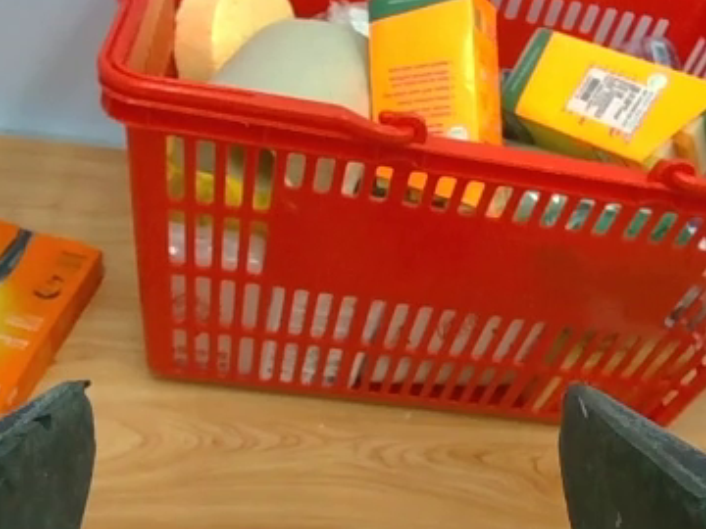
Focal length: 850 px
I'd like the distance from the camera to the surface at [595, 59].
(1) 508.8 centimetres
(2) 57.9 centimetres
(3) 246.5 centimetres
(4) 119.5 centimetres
(2)
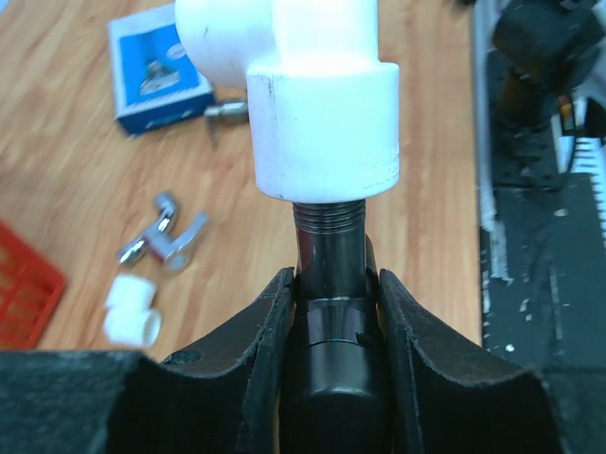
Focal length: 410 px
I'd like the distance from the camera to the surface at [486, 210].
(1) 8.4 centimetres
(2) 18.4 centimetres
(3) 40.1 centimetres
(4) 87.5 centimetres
(3)
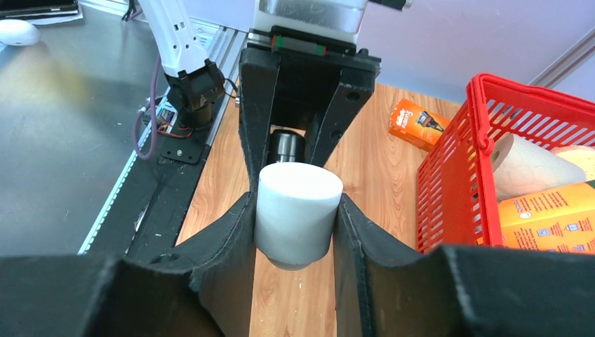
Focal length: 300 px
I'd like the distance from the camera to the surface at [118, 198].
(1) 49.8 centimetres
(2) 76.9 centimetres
(1)
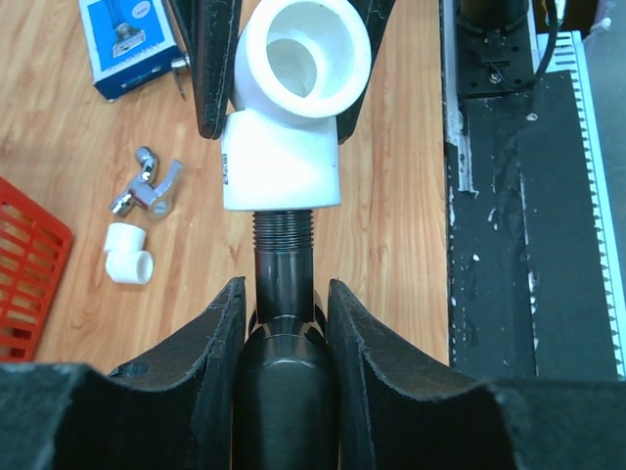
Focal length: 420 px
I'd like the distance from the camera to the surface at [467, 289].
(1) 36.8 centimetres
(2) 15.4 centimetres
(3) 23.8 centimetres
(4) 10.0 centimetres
(1)
